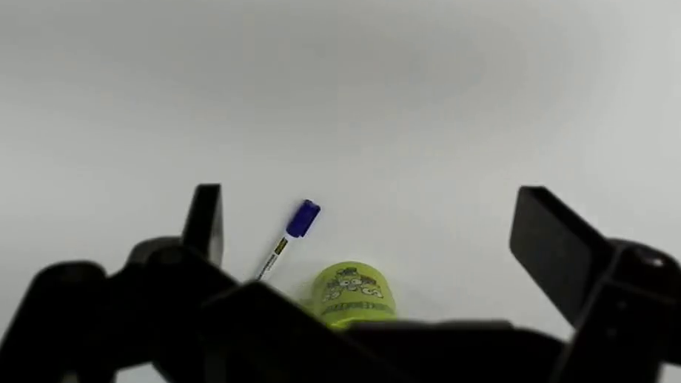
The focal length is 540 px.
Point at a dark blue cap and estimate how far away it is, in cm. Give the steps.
Pixel: (297, 226)
Opposite edges: (291, 236), (313, 203)
Apparent span = √((313 − 291)² + (236 − 203)²) = 40 px
Physical span ≈ 3.9 cm
Distance = focal length × physical span / apparent span = 540 × 3.9 / 40 = 52.6 cm
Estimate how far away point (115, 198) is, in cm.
55.4
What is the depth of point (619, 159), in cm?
51.2
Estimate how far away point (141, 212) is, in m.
0.56
